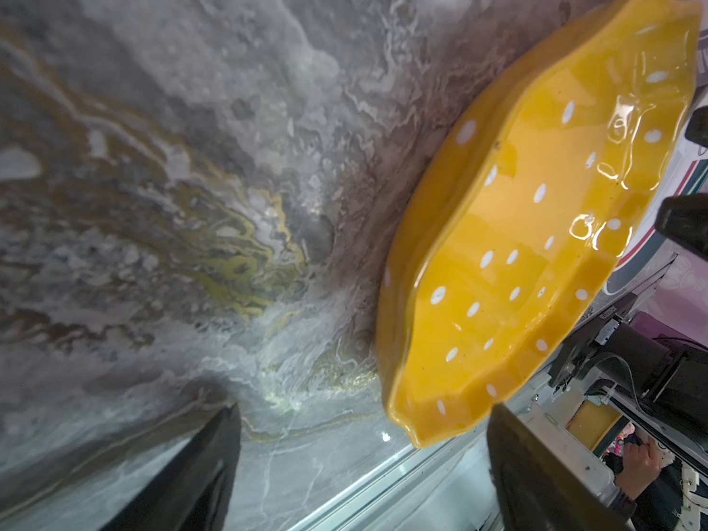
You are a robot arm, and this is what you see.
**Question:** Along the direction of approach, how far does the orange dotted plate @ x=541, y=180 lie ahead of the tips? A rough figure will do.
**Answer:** Approximately 0.06 m.

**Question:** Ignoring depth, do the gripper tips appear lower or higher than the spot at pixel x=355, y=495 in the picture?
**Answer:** In the picture, the gripper tips appear higher than the spot at pixel x=355, y=495.

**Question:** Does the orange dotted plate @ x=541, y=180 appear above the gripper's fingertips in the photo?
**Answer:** Yes.

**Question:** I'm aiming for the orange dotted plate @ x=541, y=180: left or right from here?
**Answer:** Right, no doubt.

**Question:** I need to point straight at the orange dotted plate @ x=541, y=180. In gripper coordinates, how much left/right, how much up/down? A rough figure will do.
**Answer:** Move 0.07 m to the right and 0.05 m up.

